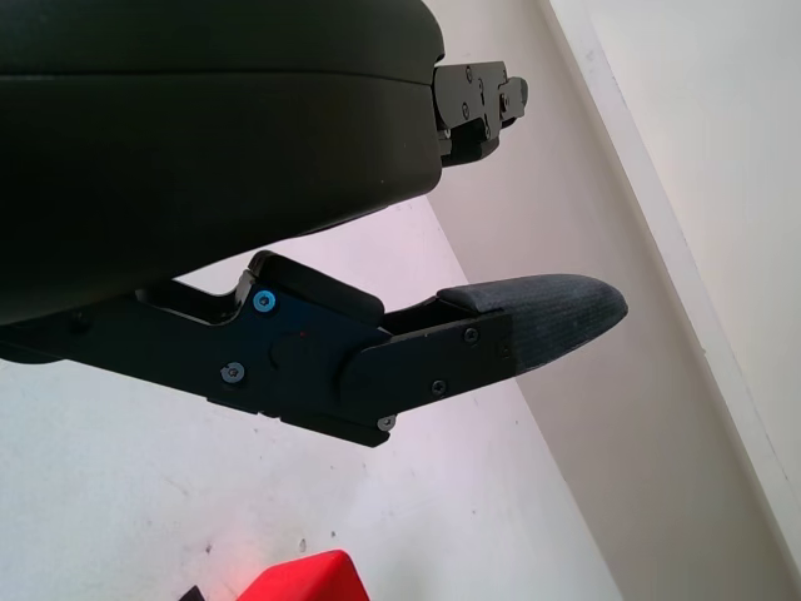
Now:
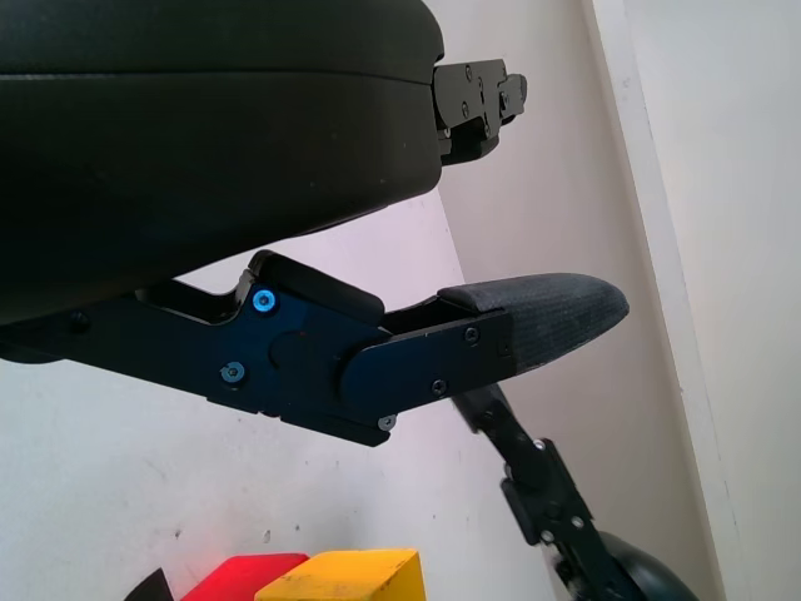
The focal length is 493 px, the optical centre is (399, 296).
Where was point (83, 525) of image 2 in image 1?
[108, 547]
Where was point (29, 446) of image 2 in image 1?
[43, 472]
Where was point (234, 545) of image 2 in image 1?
[269, 556]
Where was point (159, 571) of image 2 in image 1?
[195, 589]
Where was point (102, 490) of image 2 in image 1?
[123, 510]
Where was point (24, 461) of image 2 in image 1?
[39, 487]
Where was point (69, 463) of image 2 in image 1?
[86, 486]
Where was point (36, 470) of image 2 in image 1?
[53, 495]
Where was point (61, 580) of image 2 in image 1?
out of view
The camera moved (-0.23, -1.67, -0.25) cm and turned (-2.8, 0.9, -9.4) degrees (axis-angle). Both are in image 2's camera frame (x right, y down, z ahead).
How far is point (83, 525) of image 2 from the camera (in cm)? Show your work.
In image 1: (108, 547)
Lens distortion: small
Corrected for the turn = (108, 547) rotated by (2.8, -0.9, 9.4) degrees = (69, 469)
Disparity in y = 469 - 525 = -56 px
Pixels from centre = 469 - 296 = 173 px
Depth = (focal length * move down - pixels from centre * move ahead) / disparity = (493 * (-1.67) - 173 * (-0.25)) / (-56) = (-823.31 - (-43.25)) / (-56) = -780.06 / (-56) = 13.9 cm
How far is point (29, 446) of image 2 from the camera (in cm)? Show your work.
In image 1: (43, 472)
Lens distortion: small
Corrected for the turn = (43, 472) rotated by (2.8, -0.9, 9.4) degrees = (14, 387)
Disparity in y = 387 - 446 = -59 px
Pixels from centre = 387 - 296 = 91 px
Depth = (focal length * move down - pixels from centre * move ahead) / disparity = (493 * (-1.67) - 91 * (-0.25)) / (-59) = (-823.31 - (-22.75)) / (-59) = -800.56 / (-59) = 13.6 cm
